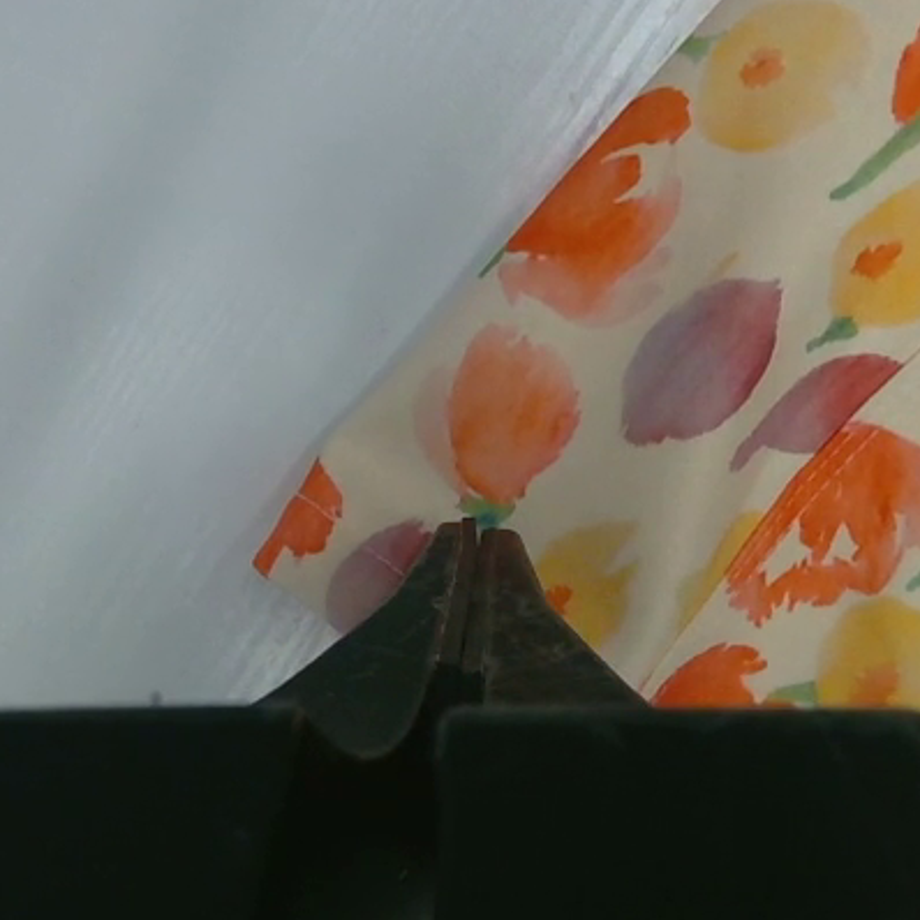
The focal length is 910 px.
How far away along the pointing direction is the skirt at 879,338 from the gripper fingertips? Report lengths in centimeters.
~2.8 cm

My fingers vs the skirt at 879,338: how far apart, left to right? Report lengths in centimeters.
right 6.8 cm

